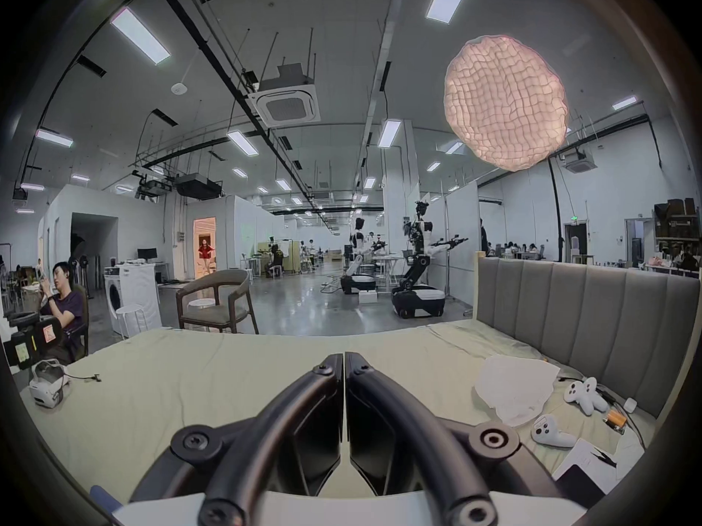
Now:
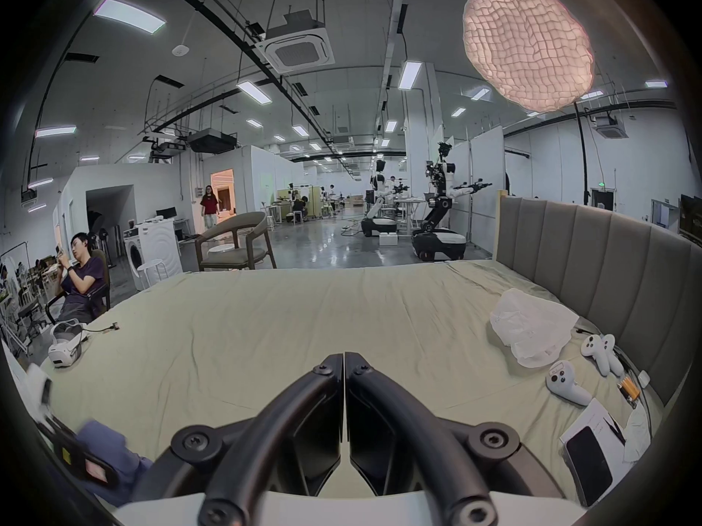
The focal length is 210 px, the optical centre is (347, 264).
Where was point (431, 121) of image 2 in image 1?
[408, 177]
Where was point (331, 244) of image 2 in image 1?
[309, 299]
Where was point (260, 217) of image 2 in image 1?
[243, 275]
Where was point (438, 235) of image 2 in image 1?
[417, 293]
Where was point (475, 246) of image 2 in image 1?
[454, 299]
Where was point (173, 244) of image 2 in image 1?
[153, 290]
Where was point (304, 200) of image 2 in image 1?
[284, 254]
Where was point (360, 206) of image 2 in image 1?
[338, 260]
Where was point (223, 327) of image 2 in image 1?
[212, 398]
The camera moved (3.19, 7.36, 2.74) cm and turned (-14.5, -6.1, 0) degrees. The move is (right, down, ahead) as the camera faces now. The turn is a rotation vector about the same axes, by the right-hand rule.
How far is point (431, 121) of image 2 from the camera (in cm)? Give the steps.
Match in image 1: (408, 177)
Lens distortion: too large to triangulate
Depth ~ 474.9 cm
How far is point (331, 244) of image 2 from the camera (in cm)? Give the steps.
Match in image 1: (309, 299)
Lens distortion: small
Corrected for the turn = (309, 299) rotated by (14.5, 6.1, 0) degrees = (332, 245)
Parallax in x = 332 - 331 = 1 px, too small to triangulate
Depth ~ 385.9 cm
